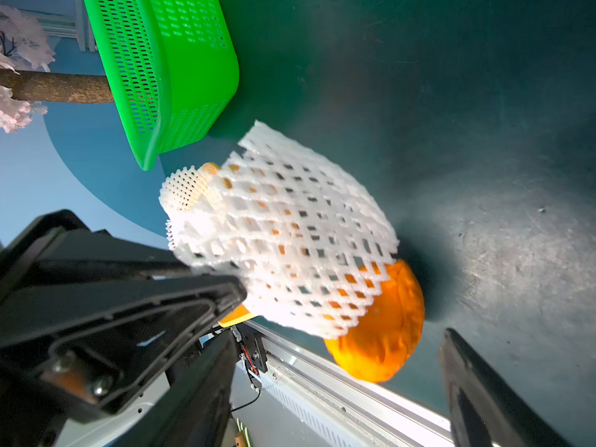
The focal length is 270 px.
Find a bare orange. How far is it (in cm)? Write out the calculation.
Pixel: (382, 334)
Edge pixels: (347, 372), (420, 285)
Apparent span = √((420 − 347)² + (372 − 285)²) = 114 px
Real span ≈ 6.7 cm
Depth = focal length × real span ÷ apparent span = 270 × 6.7 ÷ 114 = 15.9 cm
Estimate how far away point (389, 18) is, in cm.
17.6
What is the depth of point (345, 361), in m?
0.16
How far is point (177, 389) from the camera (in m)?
0.07
